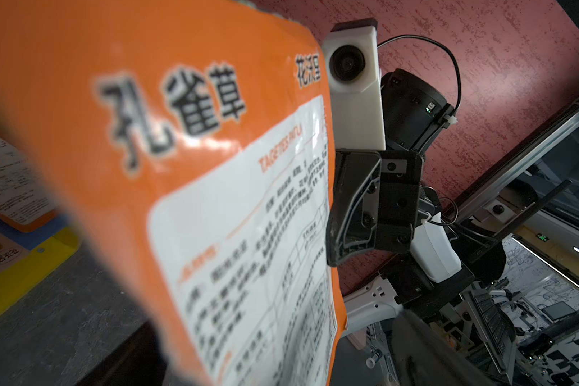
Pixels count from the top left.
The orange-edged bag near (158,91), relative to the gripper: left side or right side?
Left.
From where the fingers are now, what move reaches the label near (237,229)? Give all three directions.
0.9 cm left, 6.0 cm up, 2.5 cm back.
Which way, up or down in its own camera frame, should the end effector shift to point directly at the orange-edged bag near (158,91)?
Up.
